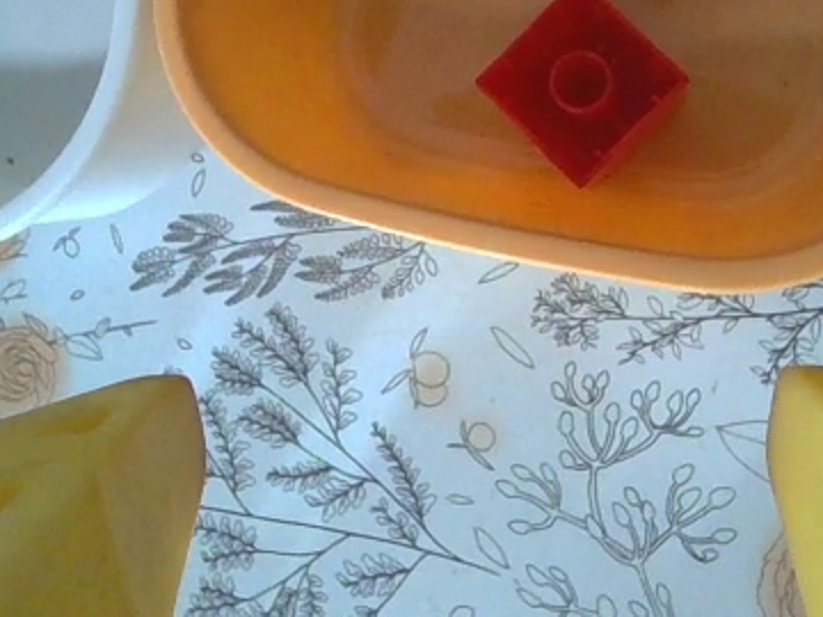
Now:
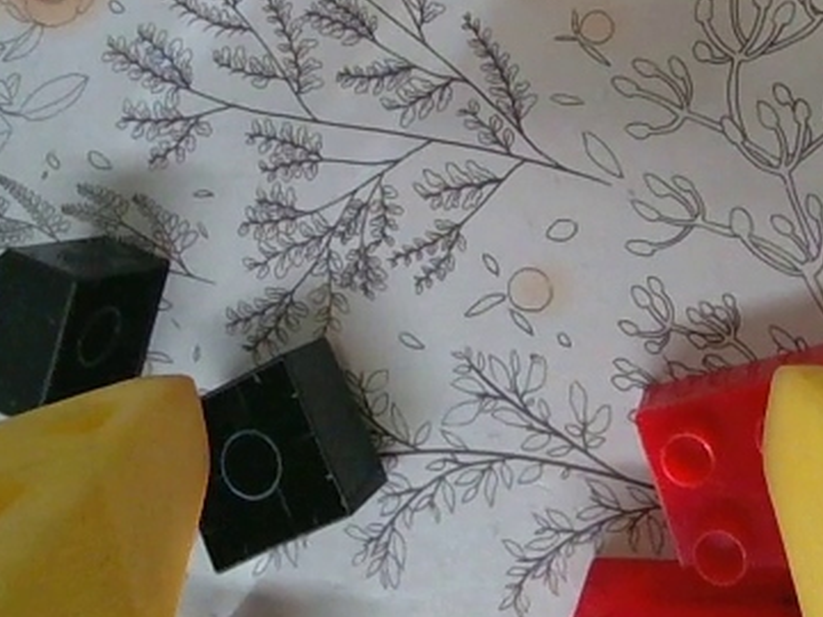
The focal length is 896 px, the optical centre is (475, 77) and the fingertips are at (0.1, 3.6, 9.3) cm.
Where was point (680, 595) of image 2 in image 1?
out of view
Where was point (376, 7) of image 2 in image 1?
[298, 415]
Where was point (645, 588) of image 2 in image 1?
out of view
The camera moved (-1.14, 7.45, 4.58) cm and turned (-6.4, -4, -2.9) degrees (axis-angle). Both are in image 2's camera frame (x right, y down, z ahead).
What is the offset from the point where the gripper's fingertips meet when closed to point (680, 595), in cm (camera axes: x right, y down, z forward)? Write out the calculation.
In image 1: out of view, so can't triangulate
Depth by eye ≈ 15.5 cm
Right of the camera = (x - centre x) · depth / focal length = (680 - 475) · 15.5 / 896 = 3.5 cm
Down from the camera = (y - centre y) · depth / focal length = (595 - 77) · 15.5 / 896 = 9.0 cm
From the fingertips = (right, down, depth) - fingertips = (3.5, 9.0, 15.5) - (0.1, 3.6, 9.3) = (3.4, 5.4, 6.2) cm
Would the fingertips close on that exact spot? no
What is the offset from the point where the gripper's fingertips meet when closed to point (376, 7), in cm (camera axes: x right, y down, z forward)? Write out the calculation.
In image 1: (298, 415)
Lens distortion: small
With the camera's turn undone = (298, 415) rotated by (6.4, 4, 2.9) degrees = (354, 294)
Disparity in y = 294 - 7 = 287 px
Pixels from centre = 294 - 77 = 217 px
Depth = (focal length · move down - pixels from centre · move ahead) / disparity = (896 · 7.45 - 217 · 4.58) / 287 = (6675.2 - 993.86) / 287 = 5681.34 / 287 = 19.8 cm
Right of the camera = (x - centre x) · depth / focal length = (376 - 475) · 19.8 / 896 = -2.2 cm
Down from the camera = (y - centre y) · depth / focal length = (7 - 77) · 19.8 / 896 = -1.5 cm
From the fingertips = (right, down, depth) - fingertips = (-2.2, -1.5, 19.8) - (0.1, 3.6, 9.3) = (-2.3, -5.1, 10.5) cm
Would the fingertips close on that exact spot? no
